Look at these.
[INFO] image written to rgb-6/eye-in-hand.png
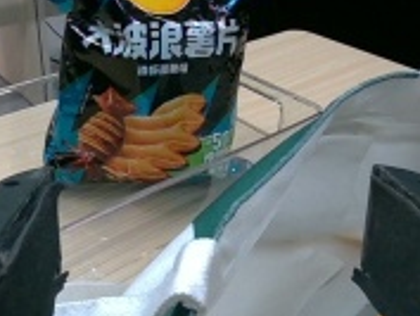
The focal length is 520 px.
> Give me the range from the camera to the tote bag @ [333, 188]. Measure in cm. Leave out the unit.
28.2
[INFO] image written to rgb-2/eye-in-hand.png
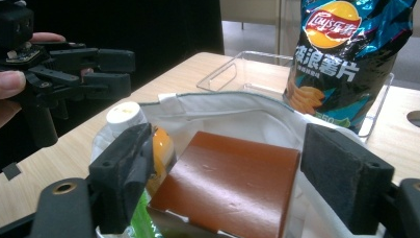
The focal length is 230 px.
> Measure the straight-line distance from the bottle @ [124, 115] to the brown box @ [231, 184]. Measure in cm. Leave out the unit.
12.5
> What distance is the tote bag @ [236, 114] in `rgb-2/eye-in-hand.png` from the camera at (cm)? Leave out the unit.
25.1
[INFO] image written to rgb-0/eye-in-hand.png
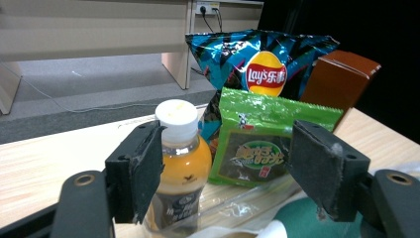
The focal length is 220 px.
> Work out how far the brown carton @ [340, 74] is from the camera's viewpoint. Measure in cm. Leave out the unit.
20.6
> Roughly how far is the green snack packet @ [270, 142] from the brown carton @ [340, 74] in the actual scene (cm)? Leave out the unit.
9.5
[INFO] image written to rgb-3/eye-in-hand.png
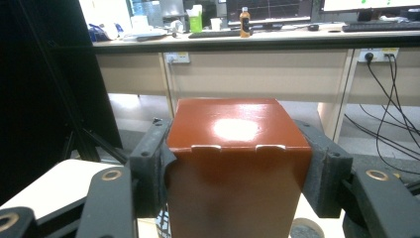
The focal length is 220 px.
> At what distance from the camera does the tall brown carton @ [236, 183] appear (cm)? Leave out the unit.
7.8
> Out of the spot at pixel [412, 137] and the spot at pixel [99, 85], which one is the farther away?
spot at pixel [412, 137]
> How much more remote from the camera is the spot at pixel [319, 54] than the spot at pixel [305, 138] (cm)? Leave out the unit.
116.4
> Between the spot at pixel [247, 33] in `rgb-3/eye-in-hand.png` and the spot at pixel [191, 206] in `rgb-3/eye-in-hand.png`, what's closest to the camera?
spot at pixel [191, 206] in `rgb-3/eye-in-hand.png`
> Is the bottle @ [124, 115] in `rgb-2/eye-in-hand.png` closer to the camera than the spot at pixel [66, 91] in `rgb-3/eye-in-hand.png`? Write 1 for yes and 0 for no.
1
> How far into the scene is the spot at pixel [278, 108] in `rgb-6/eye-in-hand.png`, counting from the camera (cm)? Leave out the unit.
51.9
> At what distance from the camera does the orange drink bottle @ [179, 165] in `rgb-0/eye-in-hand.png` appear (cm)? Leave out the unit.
15.2
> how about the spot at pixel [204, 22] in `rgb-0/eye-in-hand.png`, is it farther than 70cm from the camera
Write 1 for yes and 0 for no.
1
